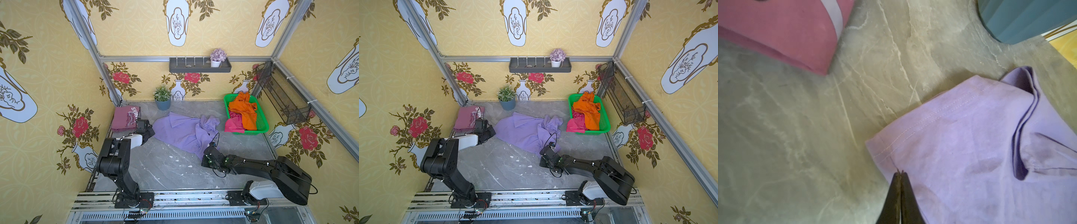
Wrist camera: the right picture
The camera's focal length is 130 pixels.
do i go right to grab the blue-grey ribbed pot located at (1029, 19)? True or false?
true
Looking at this photo, what's the depth of the blue-grey ribbed pot located at (1029, 19)?
15.9 cm
In the gripper frame, where vertically is the blue-grey ribbed pot located at (1029, 19) compared with the gripper's line of pointing?
11.1 cm up
